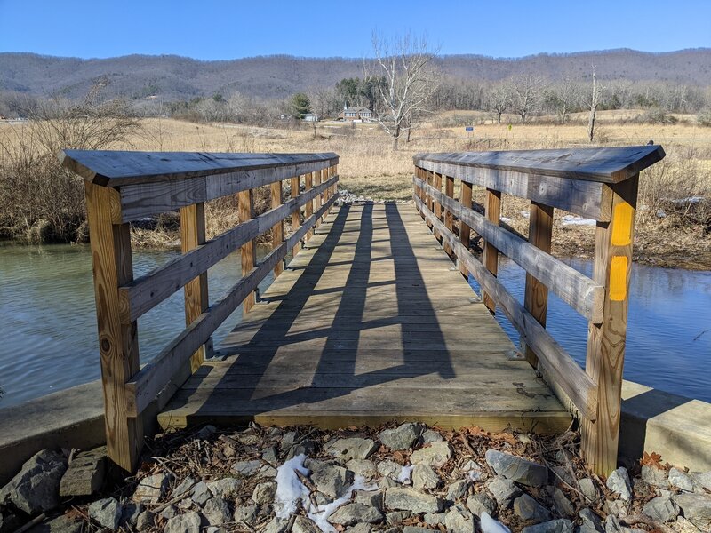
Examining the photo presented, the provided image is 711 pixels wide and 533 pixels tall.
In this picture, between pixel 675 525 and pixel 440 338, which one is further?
pixel 440 338

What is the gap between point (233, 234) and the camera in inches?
158

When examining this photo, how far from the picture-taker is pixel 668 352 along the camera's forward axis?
19.6 ft

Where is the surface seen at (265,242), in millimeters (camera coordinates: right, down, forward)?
(-1958, -531, 12938)

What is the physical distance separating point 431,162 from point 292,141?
37390mm

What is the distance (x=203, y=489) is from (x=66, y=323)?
17.9 ft

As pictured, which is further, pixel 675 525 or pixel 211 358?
pixel 211 358

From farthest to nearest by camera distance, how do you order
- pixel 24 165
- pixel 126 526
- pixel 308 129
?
pixel 308 129 → pixel 24 165 → pixel 126 526

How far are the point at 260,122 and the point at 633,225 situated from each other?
265ft

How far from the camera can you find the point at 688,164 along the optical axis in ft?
51.5

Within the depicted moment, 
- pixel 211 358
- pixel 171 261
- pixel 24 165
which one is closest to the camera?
pixel 171 261

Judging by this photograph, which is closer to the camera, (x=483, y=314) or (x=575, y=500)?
(x=575, y=500)

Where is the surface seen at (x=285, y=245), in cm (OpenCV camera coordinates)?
(-75, -22, 641)

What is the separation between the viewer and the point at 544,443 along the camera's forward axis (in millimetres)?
2789

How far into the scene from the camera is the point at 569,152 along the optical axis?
120 inches

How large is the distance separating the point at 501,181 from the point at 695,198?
11.6 m

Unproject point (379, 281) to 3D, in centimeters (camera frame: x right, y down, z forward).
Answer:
(26, 15, 629)

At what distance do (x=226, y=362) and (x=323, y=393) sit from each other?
2.66 ft

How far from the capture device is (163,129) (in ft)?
150

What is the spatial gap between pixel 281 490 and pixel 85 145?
42.9 ft

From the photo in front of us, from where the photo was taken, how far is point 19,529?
2240 mm

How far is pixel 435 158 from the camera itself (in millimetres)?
8375

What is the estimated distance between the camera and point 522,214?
14648 mm
